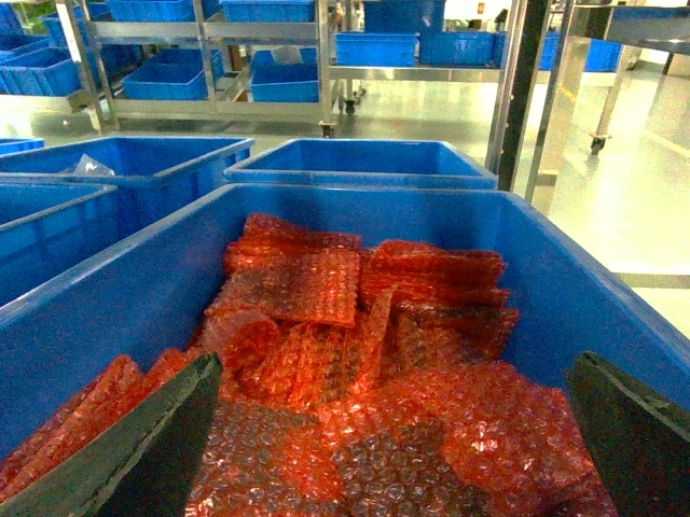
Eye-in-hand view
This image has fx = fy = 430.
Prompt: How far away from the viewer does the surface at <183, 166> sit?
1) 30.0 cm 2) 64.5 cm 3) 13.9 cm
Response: 2)

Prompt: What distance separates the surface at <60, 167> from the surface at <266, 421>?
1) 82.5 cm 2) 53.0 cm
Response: 1)

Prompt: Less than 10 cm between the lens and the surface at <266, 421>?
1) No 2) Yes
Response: 1)

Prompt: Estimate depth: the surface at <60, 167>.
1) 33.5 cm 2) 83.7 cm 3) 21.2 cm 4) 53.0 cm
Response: 2)

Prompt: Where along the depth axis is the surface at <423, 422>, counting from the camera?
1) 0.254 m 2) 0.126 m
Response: 1)

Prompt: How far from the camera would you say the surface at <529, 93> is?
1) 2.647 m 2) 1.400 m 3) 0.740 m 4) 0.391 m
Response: 3)

